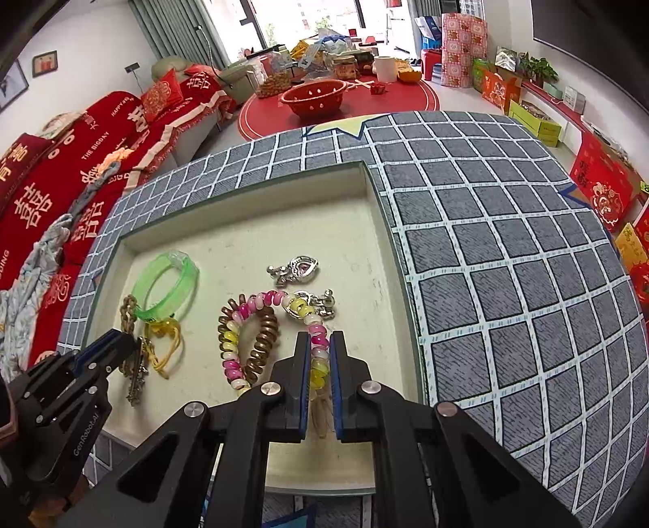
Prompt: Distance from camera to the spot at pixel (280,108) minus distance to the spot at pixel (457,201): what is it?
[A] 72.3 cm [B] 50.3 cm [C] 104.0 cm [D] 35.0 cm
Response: [B]

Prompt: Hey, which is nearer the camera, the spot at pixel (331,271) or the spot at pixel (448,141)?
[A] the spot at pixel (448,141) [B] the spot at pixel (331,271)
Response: [B]

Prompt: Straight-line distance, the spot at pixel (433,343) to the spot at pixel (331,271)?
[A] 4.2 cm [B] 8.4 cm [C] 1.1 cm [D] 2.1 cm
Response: [B]

